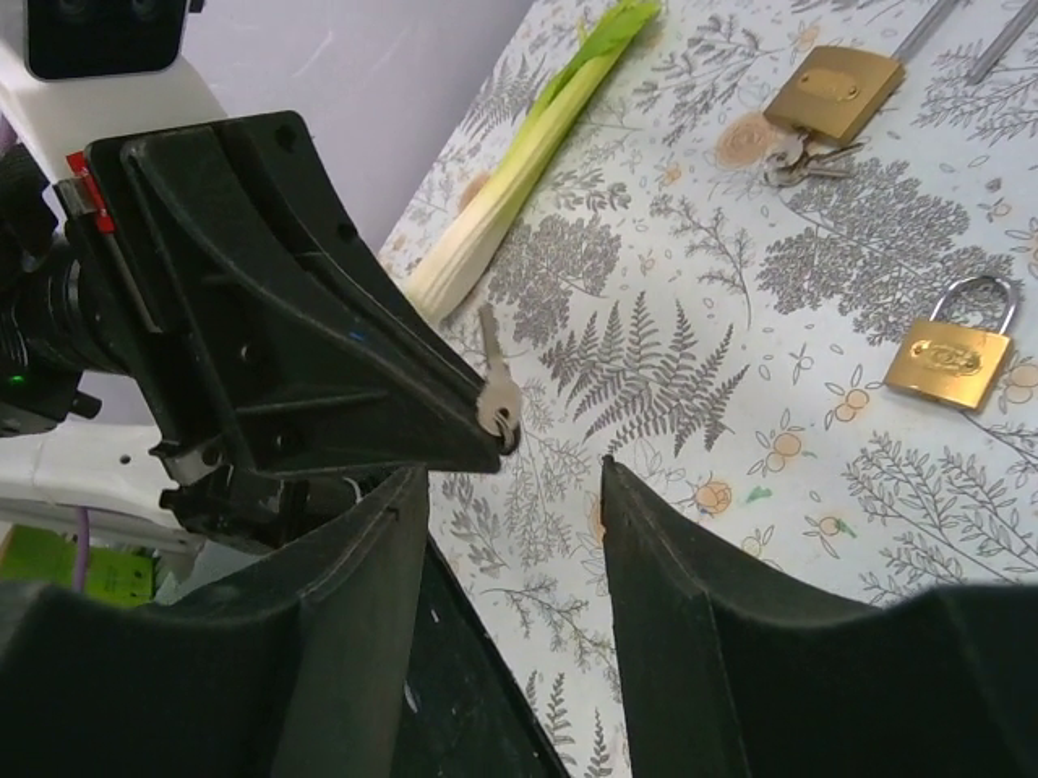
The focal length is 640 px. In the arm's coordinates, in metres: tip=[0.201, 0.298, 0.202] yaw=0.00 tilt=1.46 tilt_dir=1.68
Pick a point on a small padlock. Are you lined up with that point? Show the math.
Small padlock: pixel (946, 360)
Where the gripper would land, going straight down: (826, 609)
Error right in the image ~ 0.074 m
Error up in the image ~ 0.084 m
Image right, in the arm's axes = (cos(yaw), sin(yaw)) = (cos(0.00), sin(0.00)) = (1.000, 0.000)
Image up, in the arm's axes = (-sin(yaw), cos(yaw)) = (0.000, 1.000)
Move = error right * image right + error up * image up = 0.074 * (1.000, 0.000) + 0.084 * (0.000, 1.000) = (0.074, 0.084) m
Target = tip + move = (0.201, 0.298) + (0.074, 0.084) = (0.275, 0.382) m
Distance to move = sqrt(0.074**2 + 0.084**2) = 0.112 m
Lined up (within 0.02 m)? 0.112 >= 0.02, so no
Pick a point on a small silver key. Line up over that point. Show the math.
Small silver key: pixel (498, 404)
Where the gripper would land, going straight down: (826, 609)
Error right in the image ~ -0.011 m
Error up in the image ~ 0.026 m
Image right, in the arm's axes = (cos(yaw), sin(yaw)) = (cos(0.00), sin(0.00)) = (1.000, 0.000)
Image up, in the arm's axes = (-sin(yaw), cos(yaw)) = (0.000, 1.000)
Move = error right * image right + error up * image up = -0.011 * (1.000, 0.000) + 0.026 * (0.000, 1.000) = (-0.011, 0.026) m
Target = tip + move = (0.201, 0.298) + (-0.011, 0.026) = (0.190, 0.324) m
Distance to move = sqrt((-0.011)**2 + 0.026**2) = 0.028 m
Lined up already (within 0.02 m)? 0.028 >= 0.02, so no
